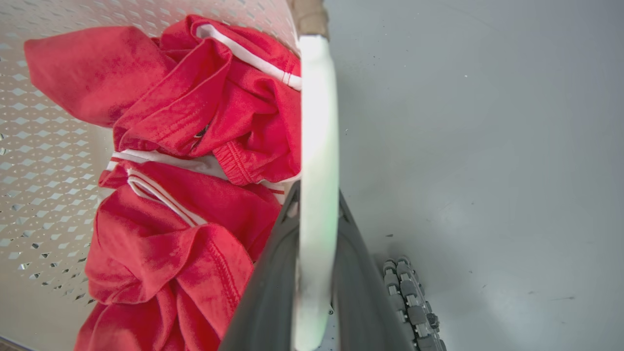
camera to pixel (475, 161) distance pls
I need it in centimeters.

~21.9 cm

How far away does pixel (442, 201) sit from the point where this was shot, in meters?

~0.231 m

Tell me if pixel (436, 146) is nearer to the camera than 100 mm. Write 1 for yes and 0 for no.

0

